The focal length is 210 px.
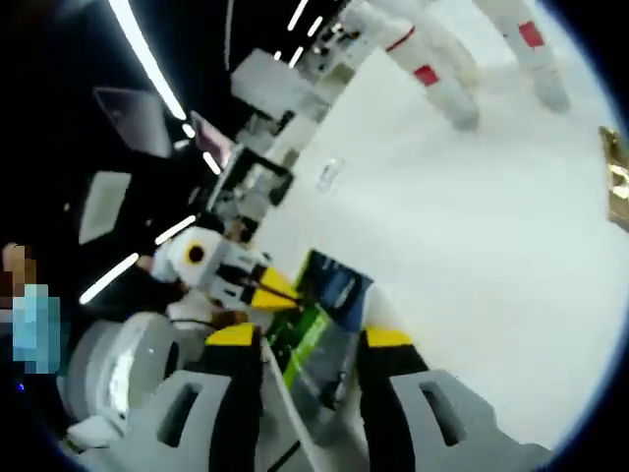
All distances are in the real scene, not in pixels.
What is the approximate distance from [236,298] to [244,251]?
6.3cm

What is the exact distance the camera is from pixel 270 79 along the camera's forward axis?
3.350 metres

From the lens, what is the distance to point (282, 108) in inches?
145.63

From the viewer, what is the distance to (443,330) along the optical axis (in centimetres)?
8.3

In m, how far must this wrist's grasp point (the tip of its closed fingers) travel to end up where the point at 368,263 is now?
0.057

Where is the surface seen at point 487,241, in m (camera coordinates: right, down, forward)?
(0.093, 0.002, 0.081)

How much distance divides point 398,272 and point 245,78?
15.926 ft

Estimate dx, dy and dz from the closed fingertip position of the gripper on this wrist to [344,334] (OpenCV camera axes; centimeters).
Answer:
(1.2, 1.4, 0.9)

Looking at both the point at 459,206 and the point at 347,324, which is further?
the point at 347,324

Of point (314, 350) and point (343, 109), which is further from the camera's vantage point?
point (343, 109)

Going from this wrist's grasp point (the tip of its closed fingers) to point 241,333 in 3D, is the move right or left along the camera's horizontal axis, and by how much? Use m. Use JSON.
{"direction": "left", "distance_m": 0.046}

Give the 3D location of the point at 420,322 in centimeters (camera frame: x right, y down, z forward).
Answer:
(6.0, 4.7, 9.8)

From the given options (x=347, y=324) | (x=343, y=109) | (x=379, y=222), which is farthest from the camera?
(x=343, y=109)

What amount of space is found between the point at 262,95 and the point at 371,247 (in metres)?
4.609

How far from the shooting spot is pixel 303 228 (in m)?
0.307

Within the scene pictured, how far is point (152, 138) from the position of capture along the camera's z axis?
28.22 inches

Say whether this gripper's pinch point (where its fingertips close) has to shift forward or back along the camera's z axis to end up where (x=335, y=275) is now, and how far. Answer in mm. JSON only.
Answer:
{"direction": "forward", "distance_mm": 53}

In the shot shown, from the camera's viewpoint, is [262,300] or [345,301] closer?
[345,301]

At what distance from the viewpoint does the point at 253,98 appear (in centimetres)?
359.2

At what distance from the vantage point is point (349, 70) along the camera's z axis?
2.448 metres

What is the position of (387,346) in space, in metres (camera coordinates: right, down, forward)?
(0.032, 0.046, 0.076)

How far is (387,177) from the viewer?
185 millimetres

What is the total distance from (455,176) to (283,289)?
188 mm

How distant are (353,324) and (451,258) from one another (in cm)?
8.0

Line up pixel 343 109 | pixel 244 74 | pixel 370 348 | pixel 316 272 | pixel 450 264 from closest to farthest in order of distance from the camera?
pixel 370 348 → pixel 450 264 → pixel 316 272 → pixel 343 109 → pixel 244 74

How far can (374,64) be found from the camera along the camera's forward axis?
44.5cm

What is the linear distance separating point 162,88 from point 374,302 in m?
3.222
